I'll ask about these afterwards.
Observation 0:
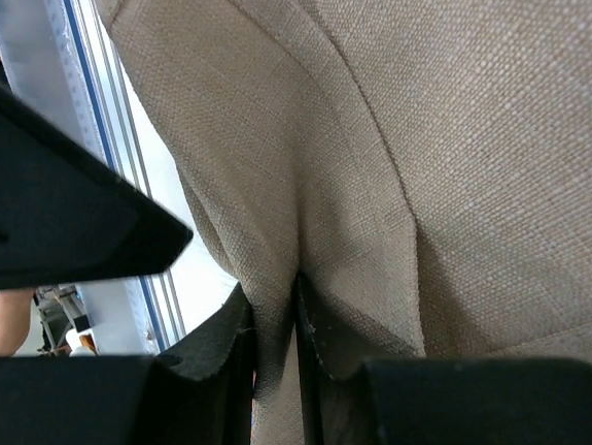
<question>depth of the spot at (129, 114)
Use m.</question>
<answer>It's 0.250 metres away.</answer>
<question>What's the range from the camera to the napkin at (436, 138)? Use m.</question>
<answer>Roughly 0.092 metres from the viewpoint.</answer>
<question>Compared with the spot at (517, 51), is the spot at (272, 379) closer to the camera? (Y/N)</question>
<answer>N</answer>
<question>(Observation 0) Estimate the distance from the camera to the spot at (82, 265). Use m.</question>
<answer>Its depth is about 0.082 metres.</answer>
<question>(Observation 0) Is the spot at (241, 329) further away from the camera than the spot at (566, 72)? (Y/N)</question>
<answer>Y</answer>
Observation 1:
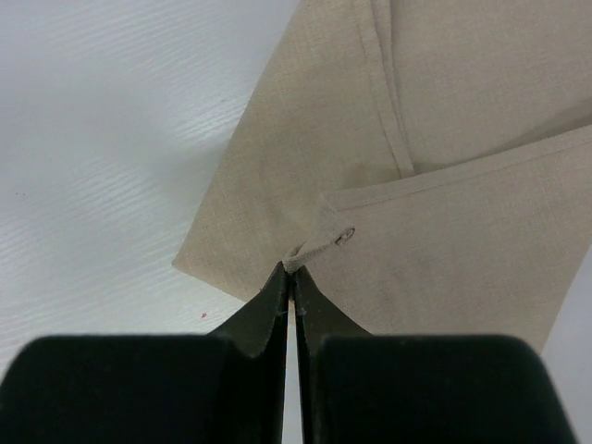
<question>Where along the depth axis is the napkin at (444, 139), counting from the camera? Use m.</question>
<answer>Its depth is about 0.231 metres.</answer>
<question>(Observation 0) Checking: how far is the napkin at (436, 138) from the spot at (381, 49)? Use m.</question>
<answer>I get 0.025 metres.</answer>
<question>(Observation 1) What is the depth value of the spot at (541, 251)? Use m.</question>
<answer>Depth: 0.235 metres.</answer>
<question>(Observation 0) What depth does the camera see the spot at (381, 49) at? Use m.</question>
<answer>Approximately 0.096 metres.</answer>
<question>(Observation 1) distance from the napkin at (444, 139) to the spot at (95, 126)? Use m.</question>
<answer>I get 0.226 metres.</answer>
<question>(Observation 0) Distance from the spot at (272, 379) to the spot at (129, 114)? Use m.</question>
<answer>Roughly 0.196 metres.</answer>
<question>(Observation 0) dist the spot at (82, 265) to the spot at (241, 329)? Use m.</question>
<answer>Just about 0.040 metres.</answer>
